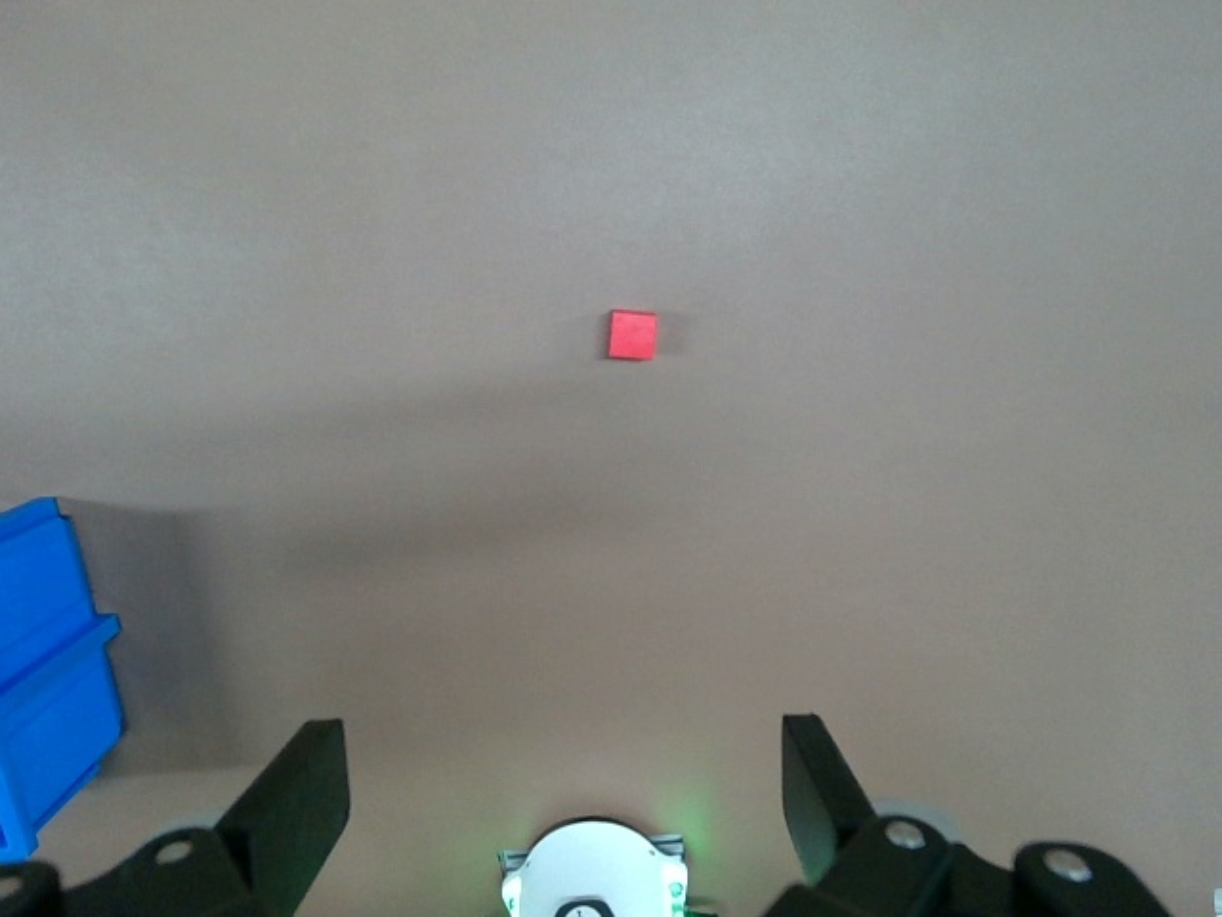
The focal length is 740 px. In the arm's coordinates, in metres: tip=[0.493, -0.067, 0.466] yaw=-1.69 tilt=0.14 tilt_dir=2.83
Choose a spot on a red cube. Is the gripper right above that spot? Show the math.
Red cube: at (631, 335)
Spot straight below the gripper: (612, 390)
Offset right in the image ≈ 0.015 m
Offset up in the image ≈ 0.049 m
Image right, in the arm's axes = (cos(yaw), sin(yaw)) = (cos(-1.69), sin(-1.69)) = (-0.119, -0.993)
Image up, in the arm's axes = (-sin(yaw), cos(yaw)) = (0.993, -0.119)
Move = offset right × image right + offset up × image up = 0.015 × (-0.119, -0.993) + 0.049 × (0.993, -0.119) = (0.047, -0.021) m
Target = tip + move = (0.493, -0.067) + (0.047, -0.021) = (0.540, -0.088) m
Distance to move = √(0.047² + (-0.021)²) = 0.051 m
Lined up (within 0.02 m)? 0.051 ≥ 0.02, so no
